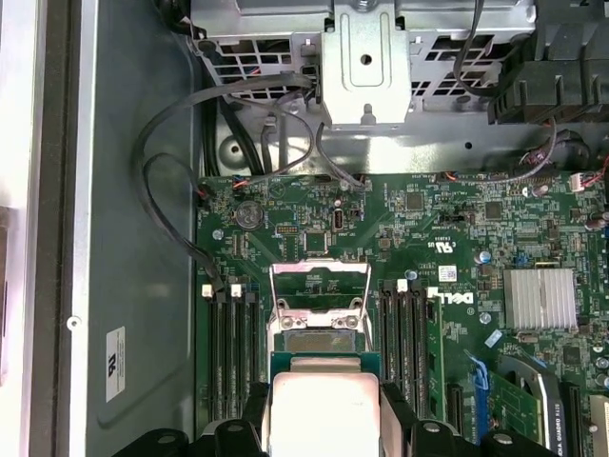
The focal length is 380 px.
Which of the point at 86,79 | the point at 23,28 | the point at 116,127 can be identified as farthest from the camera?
the point at 23,28

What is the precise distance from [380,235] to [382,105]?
0.105 metres

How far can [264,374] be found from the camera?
27.2 centimetres

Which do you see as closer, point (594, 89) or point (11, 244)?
point (594, 89)

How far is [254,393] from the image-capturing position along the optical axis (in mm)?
135

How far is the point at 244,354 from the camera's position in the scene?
271 mm

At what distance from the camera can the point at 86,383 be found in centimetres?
12.8

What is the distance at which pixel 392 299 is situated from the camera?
10.62 inches

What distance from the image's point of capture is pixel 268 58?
235 mm

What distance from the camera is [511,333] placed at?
10.63 inches

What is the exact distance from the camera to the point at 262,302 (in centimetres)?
27.6

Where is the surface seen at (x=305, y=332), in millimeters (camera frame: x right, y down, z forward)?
(1, 72, 271)

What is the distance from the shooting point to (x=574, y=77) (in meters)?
0.209

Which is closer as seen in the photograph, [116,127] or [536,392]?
[116,127]

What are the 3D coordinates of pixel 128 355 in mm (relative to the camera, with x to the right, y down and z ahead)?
(-85, 59, 181)

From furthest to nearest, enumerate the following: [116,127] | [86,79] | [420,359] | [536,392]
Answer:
[420,359] > [536,392] > [116,127] > [86,79]

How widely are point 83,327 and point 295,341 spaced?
0.164 metres

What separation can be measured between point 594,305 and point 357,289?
0.565ft

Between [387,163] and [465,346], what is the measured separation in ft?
0.486

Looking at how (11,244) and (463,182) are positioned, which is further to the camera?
(11,244)

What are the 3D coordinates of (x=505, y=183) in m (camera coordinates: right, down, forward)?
(0.150, -0.037, 0.279)

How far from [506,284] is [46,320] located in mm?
274

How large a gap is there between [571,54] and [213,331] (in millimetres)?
284
